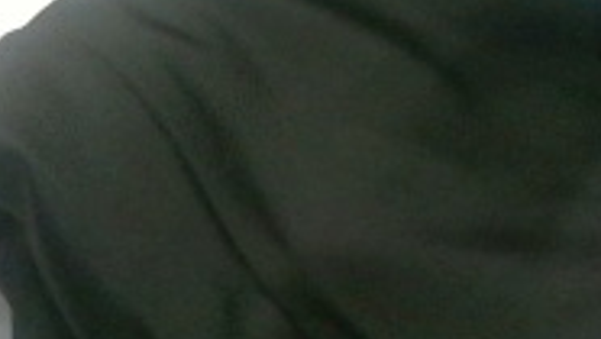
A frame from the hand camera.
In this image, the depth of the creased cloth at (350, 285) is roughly 16 cm.
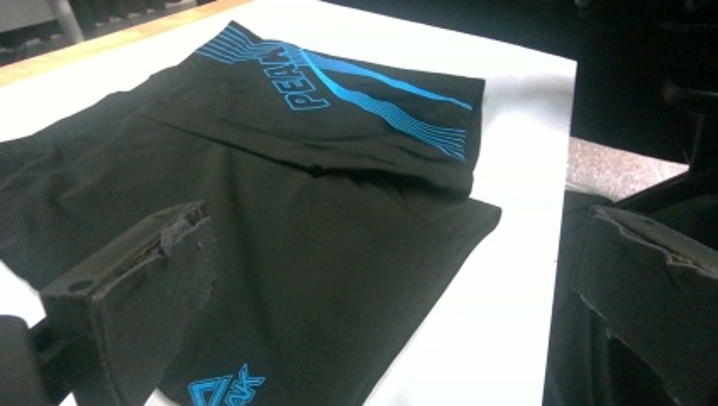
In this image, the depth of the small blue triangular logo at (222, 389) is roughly 16 cm.
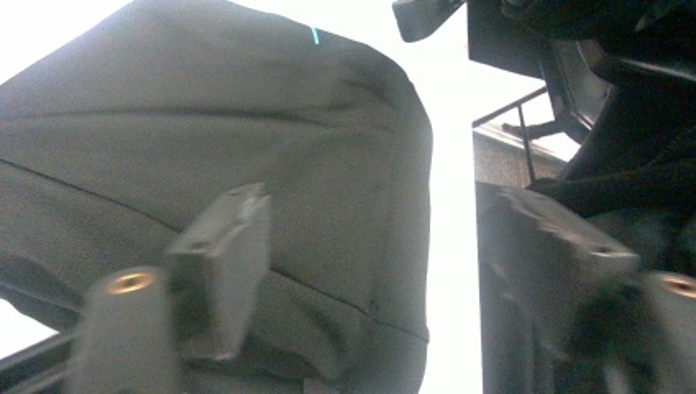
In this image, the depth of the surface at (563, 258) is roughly 7 cm.
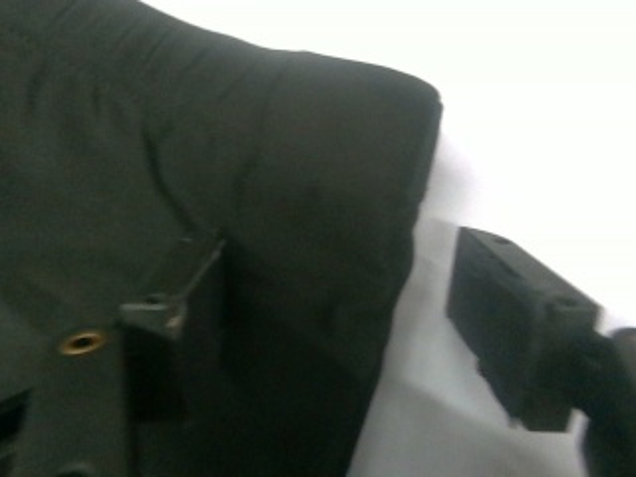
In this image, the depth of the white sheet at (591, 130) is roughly 13 cm.
